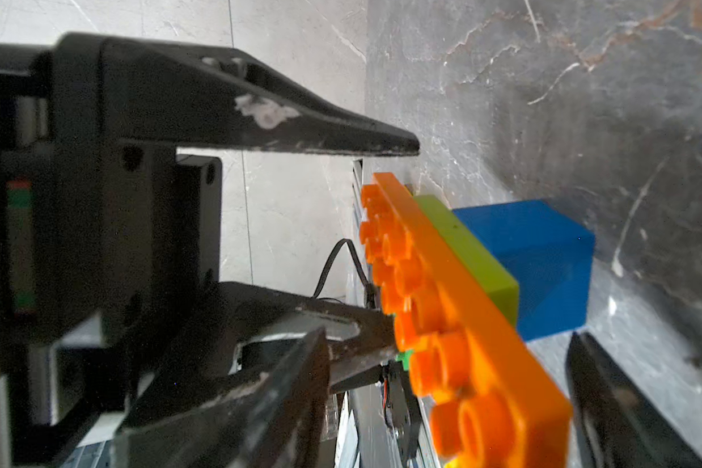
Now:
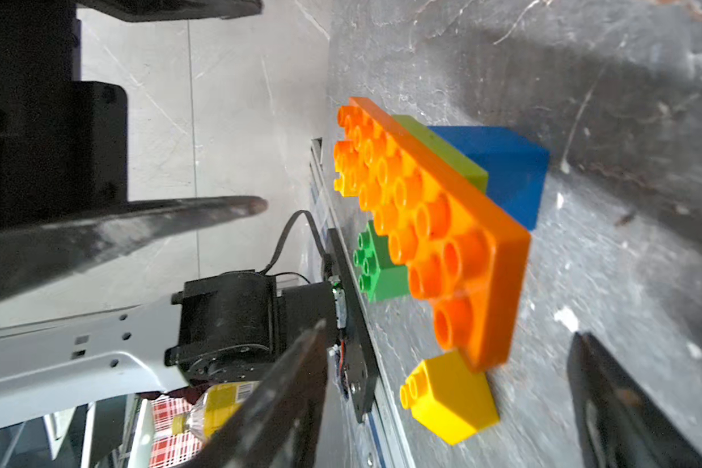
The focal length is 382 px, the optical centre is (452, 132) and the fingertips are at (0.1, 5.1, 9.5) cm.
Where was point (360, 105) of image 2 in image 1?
[382, 185]
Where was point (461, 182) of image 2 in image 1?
[485, 304]
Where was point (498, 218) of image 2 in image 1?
[526, 376]
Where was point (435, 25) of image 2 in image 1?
[465, 71]
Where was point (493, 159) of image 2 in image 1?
[526, 256]
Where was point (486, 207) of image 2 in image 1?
[512, 353]
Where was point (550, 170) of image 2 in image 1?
[598, 265]
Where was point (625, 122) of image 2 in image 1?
[694, 236]
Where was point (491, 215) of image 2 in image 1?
[518, 371]
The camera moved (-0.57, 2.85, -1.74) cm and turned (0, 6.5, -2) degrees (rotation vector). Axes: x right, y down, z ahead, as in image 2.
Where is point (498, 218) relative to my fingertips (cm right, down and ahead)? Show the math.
Match in image 1: (526, 376)
Lens distortion: small
Corrected for the turn = (526, 376) rotated by (0, -6.5, 2) degrees = (473, 374)
Shift in y = 374 - 218 = 156 px
Pixels from centre = 374 - 132 = 242 px
Depth = (focal length * move down - pixels from centre * move ahead) / shift = (382 * 2.85 - 242 * (-1.74)) / 156 = (1088.7 - (-421.08)) / 156 = 1509.78 / 156 = 9.7 cm
Right of the camera: about 1.2 cm
Down from the camera: about 2.0 cm
Offset = (right, down, depth) - fingertips = (1.2, 2.0, 9.7) - (0.1, 5.1, 9.5) = (1.1, -3.1, 0.2) cm
If I closed now, would that point be between the fingertips? no
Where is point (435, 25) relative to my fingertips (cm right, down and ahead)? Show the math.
Match in image 1: (465, 71)
Lens distortion: small, but non-square pixels can throw off triangulation
Depth by eye: about 23.5 cm
Right of the camera: about -1.0 cm
Down from the camera: about -6.1 cm
Offset = (right, down, depth) - fingertips = (-1.0, -6.1, 23.5) - (0.1, 5.1, 9.5) = (-1.1, -11.2, 14.0) cm
If I closed now, would that point be between the fingertips? no
